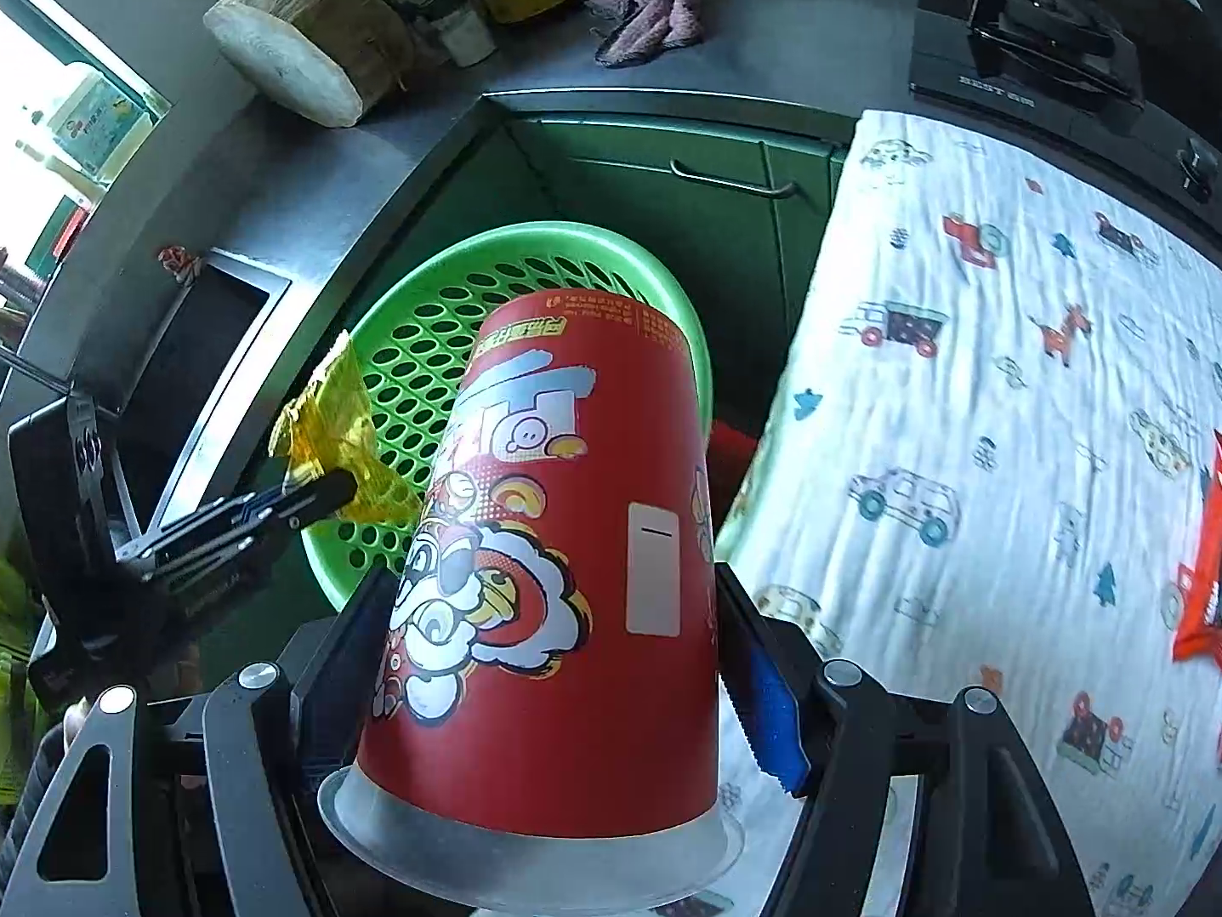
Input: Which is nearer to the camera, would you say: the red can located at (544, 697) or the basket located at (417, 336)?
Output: The red can is in front.
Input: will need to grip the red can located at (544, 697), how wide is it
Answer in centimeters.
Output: 5.9 centimeters wide.
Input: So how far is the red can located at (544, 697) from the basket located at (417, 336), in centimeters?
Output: Roughly 34.4 centimeters.
